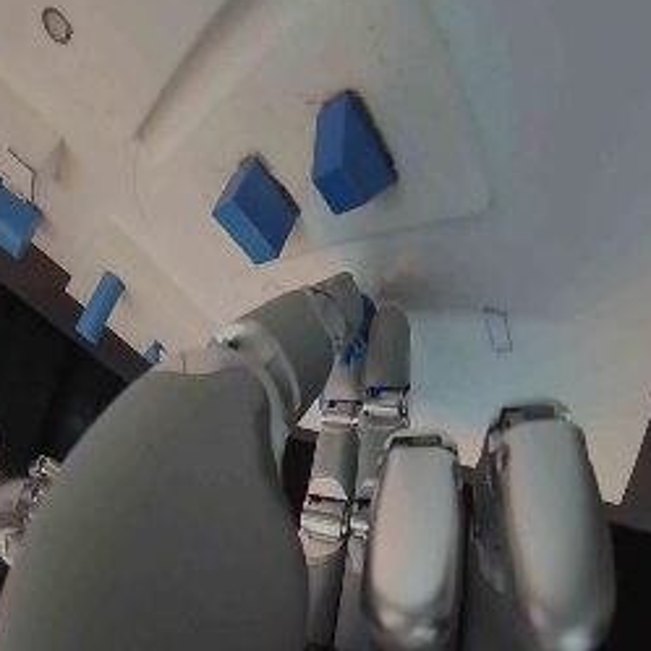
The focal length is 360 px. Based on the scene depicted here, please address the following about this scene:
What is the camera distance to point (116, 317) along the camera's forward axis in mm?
269

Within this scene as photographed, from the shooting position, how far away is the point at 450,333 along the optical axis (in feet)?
0.461

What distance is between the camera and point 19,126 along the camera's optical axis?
0.123 metres

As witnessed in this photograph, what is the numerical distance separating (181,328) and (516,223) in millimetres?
206

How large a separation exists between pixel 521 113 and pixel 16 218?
276 mm

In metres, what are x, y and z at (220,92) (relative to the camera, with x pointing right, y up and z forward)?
(-0.029, 0.059, 0.101)

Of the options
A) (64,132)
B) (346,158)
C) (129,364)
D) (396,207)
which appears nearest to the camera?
(346,158)

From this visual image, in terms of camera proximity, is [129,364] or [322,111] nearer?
[322,111]

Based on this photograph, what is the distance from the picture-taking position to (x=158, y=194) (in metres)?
0.149

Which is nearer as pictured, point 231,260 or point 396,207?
point 396,207

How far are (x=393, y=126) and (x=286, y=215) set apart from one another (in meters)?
0.042

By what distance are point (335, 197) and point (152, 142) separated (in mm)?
88

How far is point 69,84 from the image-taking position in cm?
10.5

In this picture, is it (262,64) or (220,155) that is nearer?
(262,64)

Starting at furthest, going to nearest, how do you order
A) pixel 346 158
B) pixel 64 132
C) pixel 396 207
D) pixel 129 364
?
pixel 129 364 → pixel 64 132 → pixel 396 207 → pixel 346 158

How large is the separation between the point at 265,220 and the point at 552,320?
3.84 inches

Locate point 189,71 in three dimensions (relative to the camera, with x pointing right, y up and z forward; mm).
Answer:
(-38, 65, 98)

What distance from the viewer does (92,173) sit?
15.5cm

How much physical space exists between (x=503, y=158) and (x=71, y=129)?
16.9 cm

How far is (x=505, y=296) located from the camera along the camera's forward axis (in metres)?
0.115

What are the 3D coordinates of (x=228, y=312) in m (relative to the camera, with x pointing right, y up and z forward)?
(-0.058, 0.008, 0.211)

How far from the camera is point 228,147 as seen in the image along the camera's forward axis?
11.1cm

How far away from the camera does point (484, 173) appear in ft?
0.293
